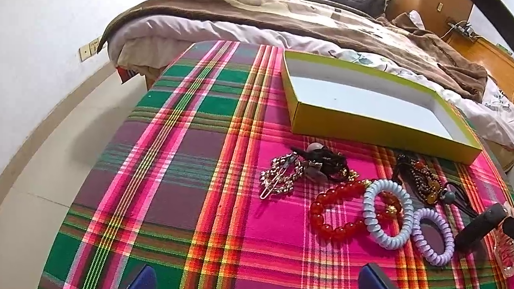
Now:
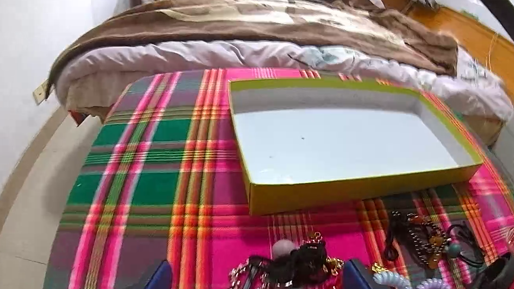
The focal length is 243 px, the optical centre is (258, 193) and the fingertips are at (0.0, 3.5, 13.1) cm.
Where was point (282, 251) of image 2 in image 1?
[315, 147]
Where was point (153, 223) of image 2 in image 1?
[214, 124]
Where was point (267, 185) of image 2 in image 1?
[309, 105]
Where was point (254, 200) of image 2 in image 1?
[297, 117]
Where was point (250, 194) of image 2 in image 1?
[295, 111]
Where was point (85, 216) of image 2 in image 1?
[154, 114]
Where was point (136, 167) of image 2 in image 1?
[202, 92]
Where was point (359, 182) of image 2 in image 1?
[376, 123]
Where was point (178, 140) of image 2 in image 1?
[238, 82]
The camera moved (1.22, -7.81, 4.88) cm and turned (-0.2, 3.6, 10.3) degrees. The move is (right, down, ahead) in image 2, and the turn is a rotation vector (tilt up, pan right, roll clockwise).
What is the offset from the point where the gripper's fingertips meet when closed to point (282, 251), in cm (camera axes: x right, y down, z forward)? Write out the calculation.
Match in image 1: (315, 147)
Lens distortion: small
With the camera's turn undone = (315, 147) rotated by (0.2, -3.6, -10.3) degrees = (290, 139)
Disparity in y = 139 - 251 = -112 px
Pixels from centre = 139 - 193 = -54 px
Depth = (focal length · move down - pixels from centre · move ahead) / disparity = (243 · (-7.81) - (-54) · 4.88) / (-112) = (-1897.83 - (-263.52)) / (-112) = -1634.31 / (-112) = 14.6 cm
Right of the camera = (x - centre x) · depth / focal length = (282 - 258) · 14.6 / 243 = 1.4 cm
Down from the camera = (y - centre y) · depth / focal length = (251 - 193) · 14.6 / 243 = 3.5 cm
Offset = (right, down, depth) - fingertips = (1.4, 3.5, 14.6) - (0.0, 3.5, 13.1) = (1.4, 0.0, 1.5) cm
Is that point where the fingertips would close? maybe
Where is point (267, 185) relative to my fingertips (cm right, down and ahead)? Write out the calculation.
Match in image 1: (309, 105)
Lens distortion: too large to triangulate
Depth ≈ 14.9 cm
Right of the camera = (x - centre x) · depth / focal length = (267 - 258) · 14.9 / 243 = 0.6 cm
Down from the camera = (y - centre y) · depth / focal length = (185 - 193) · 14.9 / 243 = -0.5 cm
Offset = (right, down, depth) - fingertips = (0.6, -0.5, 14.9) - (0.0, 3.5, 13.1) = (0.6, -4.0, 1.8) cm
Is that point where the fingertips would close? no
